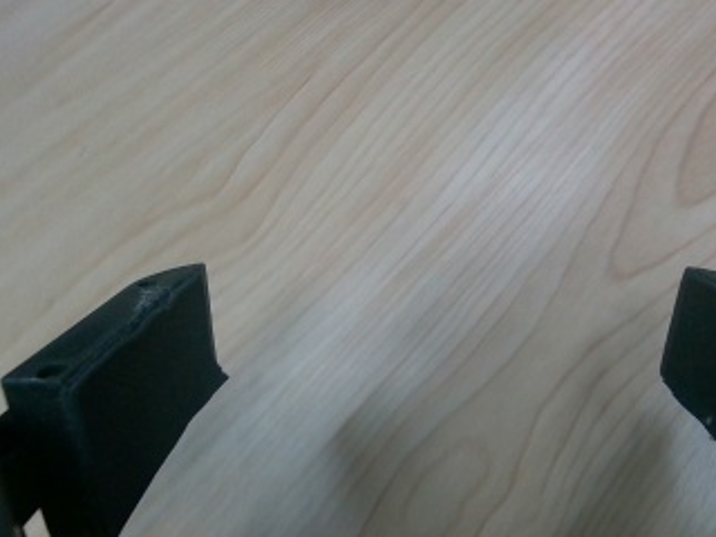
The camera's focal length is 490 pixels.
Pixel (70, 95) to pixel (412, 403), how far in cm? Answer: The direct distance between pixel (70, 95) and pixel (412, 403) works out to 21.1 cm.
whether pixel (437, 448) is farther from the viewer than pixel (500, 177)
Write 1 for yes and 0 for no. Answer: 0
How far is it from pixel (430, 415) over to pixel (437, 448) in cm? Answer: distance from pixel (430, 415) to pixel (437, 448) is roughly 0.8 cm
